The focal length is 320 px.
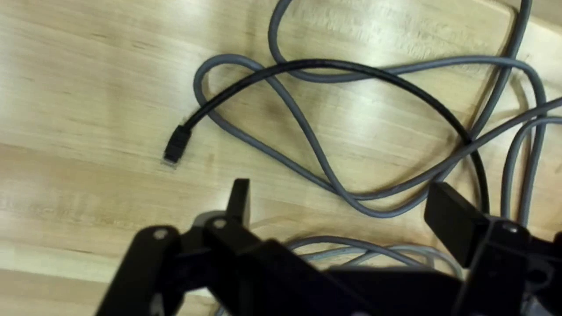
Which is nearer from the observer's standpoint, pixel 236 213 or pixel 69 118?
pixel 236 213

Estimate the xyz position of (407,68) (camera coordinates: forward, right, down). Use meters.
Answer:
(0.224, 0.088, -0.062)

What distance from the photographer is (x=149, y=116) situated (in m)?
0.222

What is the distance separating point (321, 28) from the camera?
21.5 centimetres

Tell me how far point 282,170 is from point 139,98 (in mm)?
113

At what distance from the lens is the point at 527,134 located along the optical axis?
0.846 feet

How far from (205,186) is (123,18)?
0.406 ft

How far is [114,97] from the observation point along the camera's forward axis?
21.5 centimetres

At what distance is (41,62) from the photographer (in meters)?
0.203

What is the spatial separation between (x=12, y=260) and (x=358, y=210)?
26.8cm

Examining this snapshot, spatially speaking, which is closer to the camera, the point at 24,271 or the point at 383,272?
the point at 383,272

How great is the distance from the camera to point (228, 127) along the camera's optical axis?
0.738 feet

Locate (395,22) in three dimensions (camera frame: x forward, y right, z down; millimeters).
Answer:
(219, 77, -92)

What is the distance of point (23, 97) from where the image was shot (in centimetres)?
20.9

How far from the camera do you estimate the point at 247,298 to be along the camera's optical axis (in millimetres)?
96

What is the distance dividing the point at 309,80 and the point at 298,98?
0.016m

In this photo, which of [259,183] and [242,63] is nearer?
[242,63]

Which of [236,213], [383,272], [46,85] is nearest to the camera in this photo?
[383,272]

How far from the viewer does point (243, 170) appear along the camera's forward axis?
0.243m

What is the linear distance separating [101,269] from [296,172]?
0.173m

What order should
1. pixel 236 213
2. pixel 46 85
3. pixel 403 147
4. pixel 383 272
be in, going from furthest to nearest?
pixel 403 147 > pixel 46 85 > pixel 236 213 > pixel 383 272

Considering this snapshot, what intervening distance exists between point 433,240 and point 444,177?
0.063 m

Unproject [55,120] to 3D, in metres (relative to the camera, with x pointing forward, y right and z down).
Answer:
(0.216, -0.152, -0.025)
